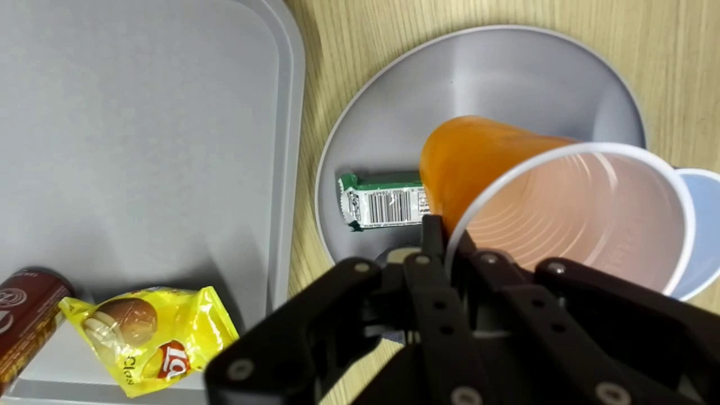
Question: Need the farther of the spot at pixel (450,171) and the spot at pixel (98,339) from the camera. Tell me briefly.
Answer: The spot at pixel (98,339) is deeper.

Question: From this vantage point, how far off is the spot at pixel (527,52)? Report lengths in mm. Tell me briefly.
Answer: Somewhere near 290 mm.

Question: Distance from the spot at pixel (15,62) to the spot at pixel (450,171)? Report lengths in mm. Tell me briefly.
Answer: Close to 306 mm.

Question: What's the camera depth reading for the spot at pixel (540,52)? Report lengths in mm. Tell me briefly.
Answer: The spot at pixel (540,52) sits about 290 mm away.

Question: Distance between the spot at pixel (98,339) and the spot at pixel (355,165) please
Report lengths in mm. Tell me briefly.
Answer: approx 259 mm

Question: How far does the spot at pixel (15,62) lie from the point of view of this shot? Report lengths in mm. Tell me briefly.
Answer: The spot at pixel (15,62) sits about 281 mm away.

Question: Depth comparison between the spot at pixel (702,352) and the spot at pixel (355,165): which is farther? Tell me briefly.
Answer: It would be the spot at pixel (355,165).

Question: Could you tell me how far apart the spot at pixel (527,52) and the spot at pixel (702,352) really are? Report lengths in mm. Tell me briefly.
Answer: Straight line: 248 mm.

